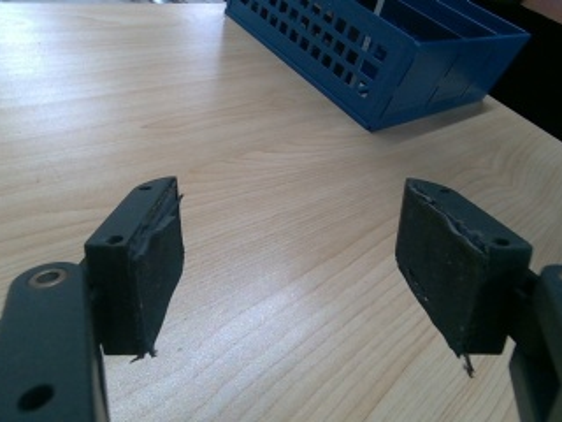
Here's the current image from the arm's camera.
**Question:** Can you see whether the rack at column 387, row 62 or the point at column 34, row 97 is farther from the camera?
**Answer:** rack at column 387, row 62

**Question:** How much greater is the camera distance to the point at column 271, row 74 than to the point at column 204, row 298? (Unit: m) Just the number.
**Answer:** 0.195

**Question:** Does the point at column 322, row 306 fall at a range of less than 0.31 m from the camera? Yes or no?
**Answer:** Yes.

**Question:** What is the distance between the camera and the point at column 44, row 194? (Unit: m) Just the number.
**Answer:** 0.213

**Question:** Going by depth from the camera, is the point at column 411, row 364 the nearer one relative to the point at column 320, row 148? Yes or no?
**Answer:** Yes.

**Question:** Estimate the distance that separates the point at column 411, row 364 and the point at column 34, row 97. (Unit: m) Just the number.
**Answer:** 0.303

